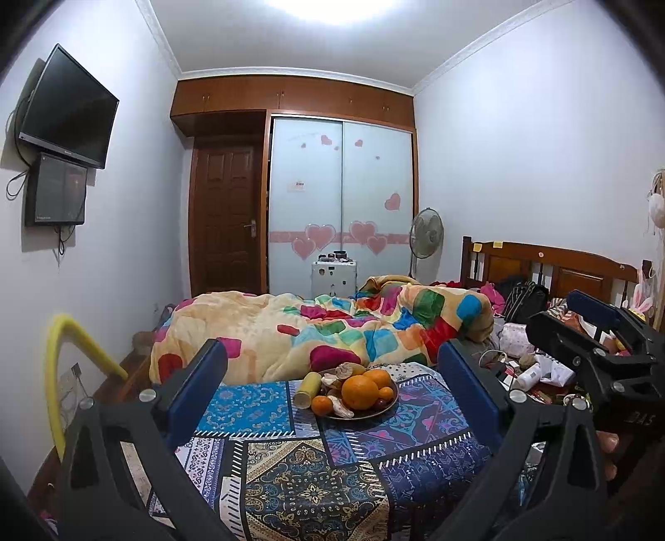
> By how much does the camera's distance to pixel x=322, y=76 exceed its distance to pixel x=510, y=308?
0.97 m
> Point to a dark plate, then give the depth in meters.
x=386, y=409, 0.39 m
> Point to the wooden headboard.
x=552, y=271
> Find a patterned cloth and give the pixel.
x=307, y=475
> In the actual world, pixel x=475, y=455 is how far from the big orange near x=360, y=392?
0.23 m
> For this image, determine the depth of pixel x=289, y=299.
1.25 m
